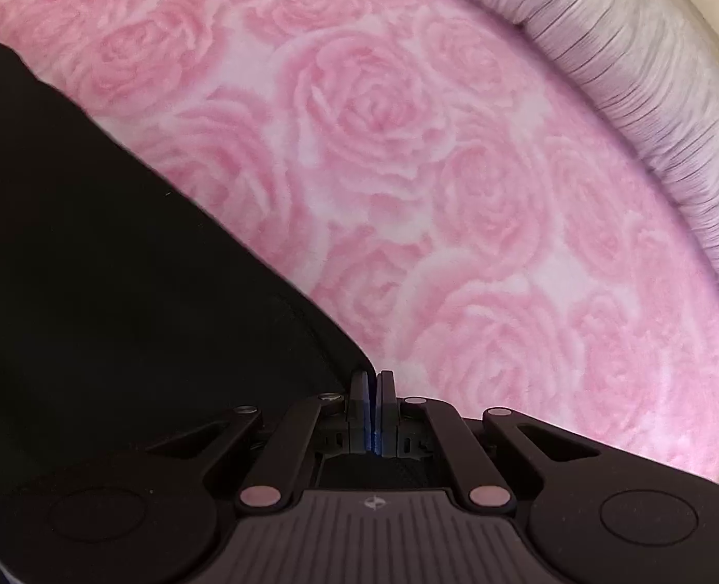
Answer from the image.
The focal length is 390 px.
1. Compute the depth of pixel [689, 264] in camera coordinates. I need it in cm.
About 33.7 cm.
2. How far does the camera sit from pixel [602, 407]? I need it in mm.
About 233 mm.
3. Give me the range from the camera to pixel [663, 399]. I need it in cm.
About 25.7 cm.
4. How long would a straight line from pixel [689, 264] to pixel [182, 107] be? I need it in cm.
About 52.2 cm.
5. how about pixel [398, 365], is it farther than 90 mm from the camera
Yes.
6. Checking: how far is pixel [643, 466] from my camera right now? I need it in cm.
About 5.6 cm.
